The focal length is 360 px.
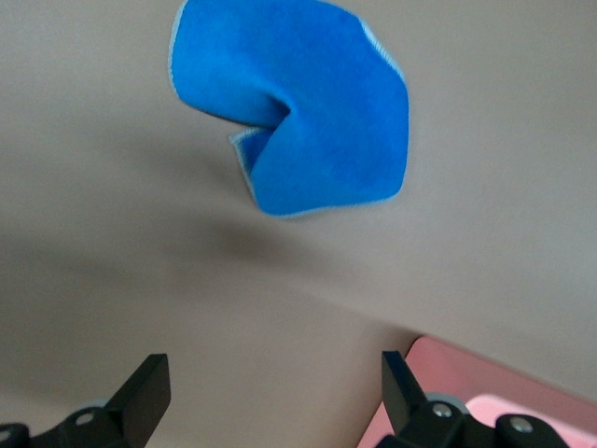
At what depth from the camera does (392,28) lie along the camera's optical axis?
0.899 ft

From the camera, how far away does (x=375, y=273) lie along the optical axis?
12.20 inches

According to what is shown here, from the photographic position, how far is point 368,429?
1.075 feet

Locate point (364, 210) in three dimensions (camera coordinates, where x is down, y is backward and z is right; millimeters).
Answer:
(-12, -299, 53)

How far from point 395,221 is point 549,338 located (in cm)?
18.9

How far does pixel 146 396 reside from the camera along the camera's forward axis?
0.127 metres

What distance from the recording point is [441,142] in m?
0.292

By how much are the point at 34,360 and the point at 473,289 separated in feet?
1.266

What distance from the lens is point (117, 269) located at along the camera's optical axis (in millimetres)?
296

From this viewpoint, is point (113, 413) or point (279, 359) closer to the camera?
point (113, 413)

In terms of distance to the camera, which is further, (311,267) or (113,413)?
(311,267)

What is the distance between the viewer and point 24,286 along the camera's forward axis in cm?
29.4

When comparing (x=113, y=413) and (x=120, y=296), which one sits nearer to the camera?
(x=113, y=413)

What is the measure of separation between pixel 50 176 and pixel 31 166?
1.6 centimetres

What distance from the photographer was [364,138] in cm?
25.7

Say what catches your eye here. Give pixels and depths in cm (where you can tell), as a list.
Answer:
- pink tray (493, 383)
- blue cloth (298, 121): 24.0 cm

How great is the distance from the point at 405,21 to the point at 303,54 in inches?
3.57

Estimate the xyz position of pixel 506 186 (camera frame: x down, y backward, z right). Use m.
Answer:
(-0.033, -0.302, 0.174)
